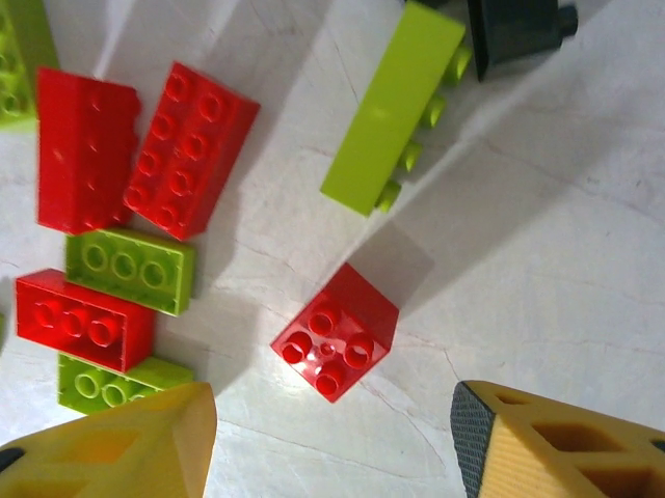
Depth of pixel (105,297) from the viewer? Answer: 0.190 meters or so.
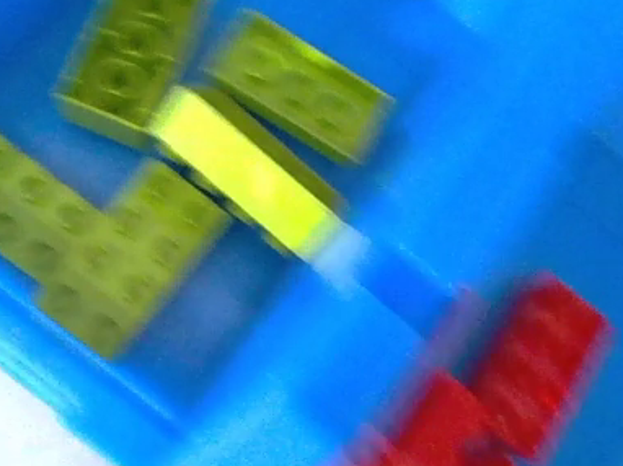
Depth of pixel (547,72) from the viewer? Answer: 0.155 meters or so.
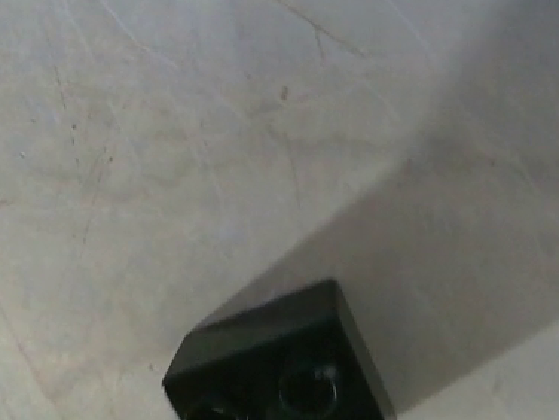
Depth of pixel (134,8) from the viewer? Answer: 0.099 meters or so.
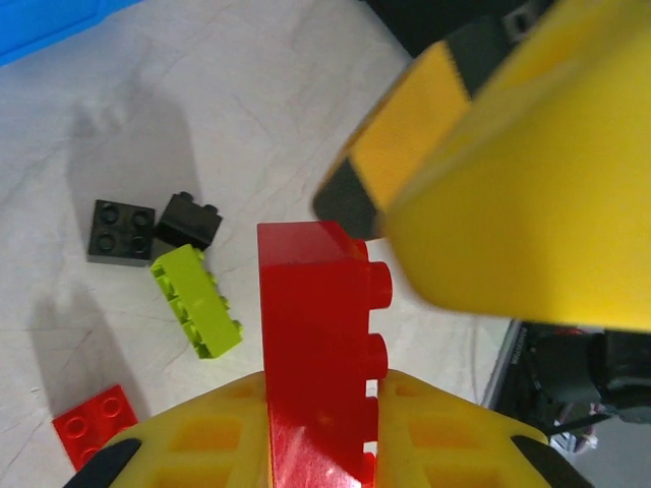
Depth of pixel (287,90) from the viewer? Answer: 0.328 meters or so.
